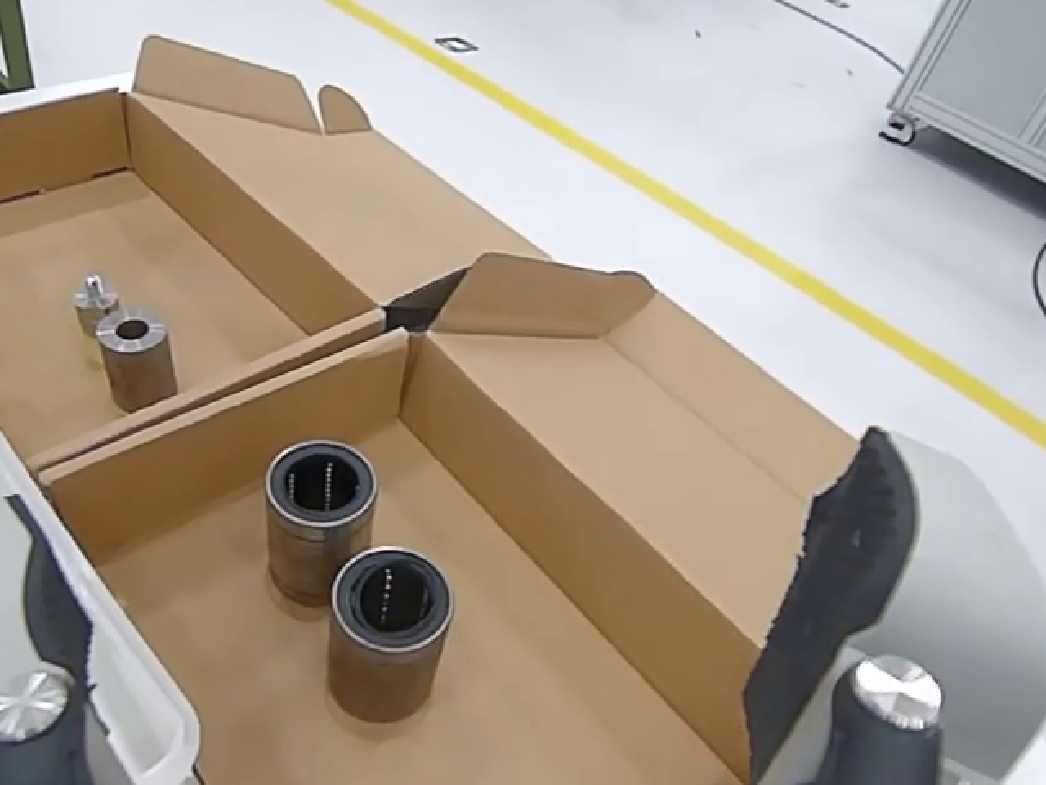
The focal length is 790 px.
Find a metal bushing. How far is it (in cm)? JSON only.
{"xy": [394, 609], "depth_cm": 35.7}
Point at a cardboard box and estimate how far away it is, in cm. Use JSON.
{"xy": [605, 483], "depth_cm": 40.8}
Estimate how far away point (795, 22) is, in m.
3.70
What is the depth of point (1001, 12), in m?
2.35
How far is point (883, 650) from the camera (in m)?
0.08
